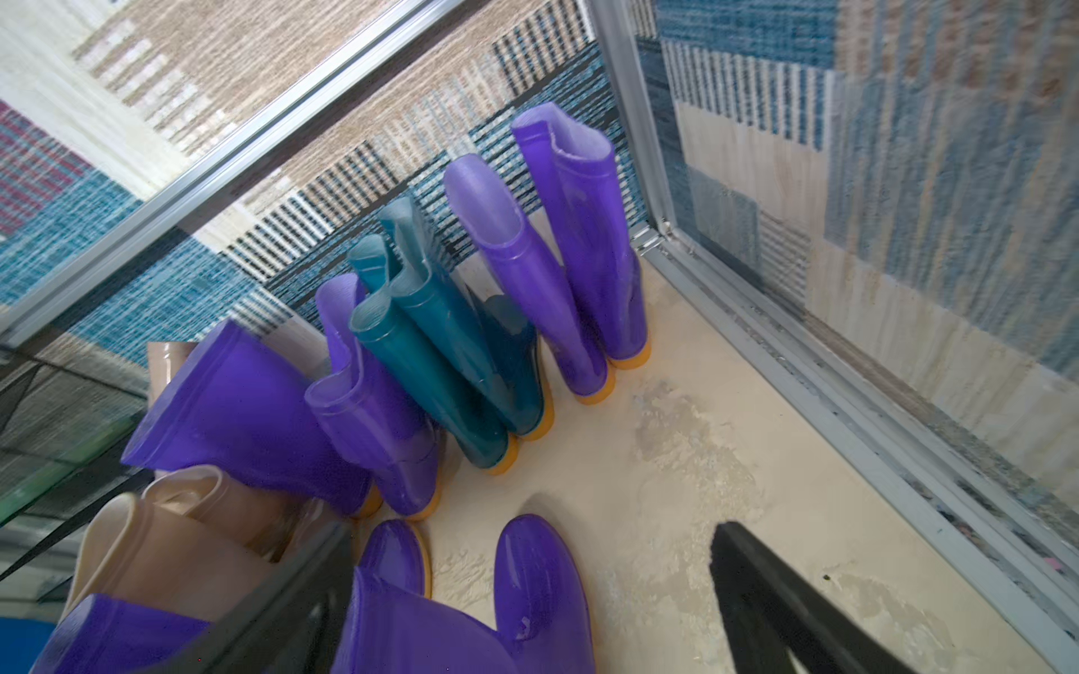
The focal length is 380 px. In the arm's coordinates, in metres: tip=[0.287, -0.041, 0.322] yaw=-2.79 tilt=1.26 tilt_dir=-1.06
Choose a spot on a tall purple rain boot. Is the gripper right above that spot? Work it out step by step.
Tall purple rain boot: at (567, 150)
Going straight down, the gripper lands at: (712, 666)
Gap right in the image ~ 0.012 m (measured in the arm's xy plane; from this camera angle, the point appears left of the landing spot)
Gap up in the image ~ 0.281 m
Image right, in the arm's axes = (cos(yaw), sin(yaw)) = (cos(-2.79), sin(-2.79)) = (-0.939, -0.344)
Image up, in the arm's axes = (-sin(yaw), cos(yaw)) = (0.344, -0.939)
Move = gap right * image right + gap up * image up = 0.012 * (-0.939, -0.344) + 0.281 * (0.344, -0.939) = (0.085, -0.268) m
Target = tip + move = (0.287, -0.041) + (0.085, -0.268) = (0.372, -0.309) m
Distance to move = sqrt(0.085**2 + (-0.268)**2) = 0.281 m
Lined up (within 0.02 m)? 0.281 >= 0.02, so no
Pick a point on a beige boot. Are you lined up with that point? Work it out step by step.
Beige boot: at (155, 560)
Going straight down, the gripper lands at: (712, 666)
Gap right in the image ~ -0.377 m
Gap up in the image ~ 0.054 m
Image right, in the arm's axes = (cos(yaw), sin(yaw)) = (cos(-2.79), sin(-2.79)) = (-0.939, -0.344)
Image up, in the arm's axes = (-sin(yaw), cos(yaw)) = (0.344, -0.939)
Move = gap right * image right + gap up * image up = -0.377 * (-0.939, -0.344) + 0.054 * (0.344, -0.939) = (0.373, 0.079) m
Target = tip + move = (0.287, -0.041) + (0.373, 0.079) = (0.660, 0.038) m
Distance to move = sqrt(0.373**2 + 0.079**2) = 0.381 m
Lined up (within 0.02 m)? 0.381 >= 0.02, so no
